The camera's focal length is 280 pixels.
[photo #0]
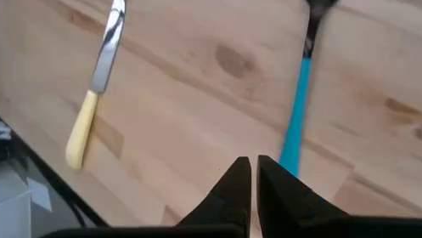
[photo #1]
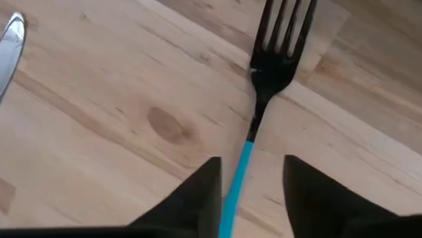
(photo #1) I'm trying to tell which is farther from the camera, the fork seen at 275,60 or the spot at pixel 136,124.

spot at pixel 136,124

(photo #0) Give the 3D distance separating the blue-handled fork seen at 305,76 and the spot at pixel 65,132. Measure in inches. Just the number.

12.0

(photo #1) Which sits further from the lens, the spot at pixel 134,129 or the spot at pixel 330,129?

spot at pixel 134,129

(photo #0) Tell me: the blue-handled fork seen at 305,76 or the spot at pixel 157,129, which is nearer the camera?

blue-handled fork seen at 305,76

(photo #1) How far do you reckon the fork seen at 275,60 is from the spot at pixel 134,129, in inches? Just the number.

4.0

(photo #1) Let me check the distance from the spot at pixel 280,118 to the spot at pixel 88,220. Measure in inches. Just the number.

6.6

